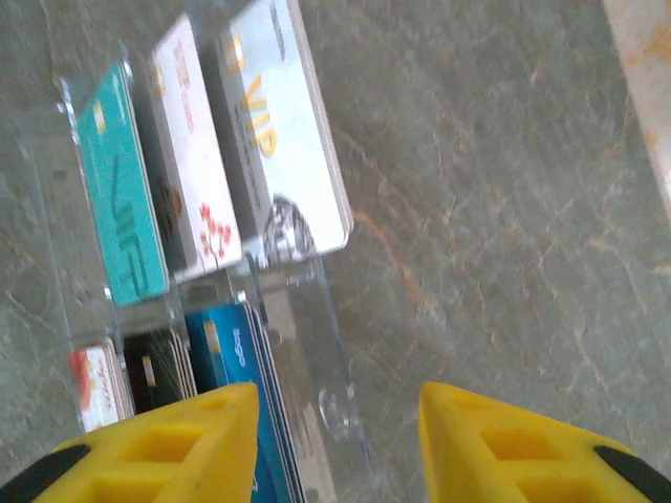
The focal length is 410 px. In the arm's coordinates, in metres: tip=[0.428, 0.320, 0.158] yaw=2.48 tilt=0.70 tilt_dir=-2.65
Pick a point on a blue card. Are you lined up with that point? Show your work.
Blue card: at (239, 354)
Where the gripper would land if lowered straight down: (258, 356)
Gap right in the picture ≈ -0.018 m
Gap up in the picture ≈ 0.008 m
Picture right, in the arm's axes = (cos(yaw), sin(yaw)) = (cos(2.48), sin(2.48)) = (-0.789, 0.614)
Picture up, in the arm's axes = (-sin(yaw), cos(yaw)) = (-0.614, -0.789)
Move = gap right × picture right + gap up × picture up = -0.018 × (-0.789, 0.614) + 0.008 × (-0.614, -0.789) = (0.009, -0.017) m
New position = tip + move = (0.428, 0.320) + (0.009, -0.017) = (0.437, 0.303) m
Distance to move = √(0.009² + (-0.017)²) = 0.019 m
Lined up (within 0.02 m)? 0.019 < 0.02, so yes
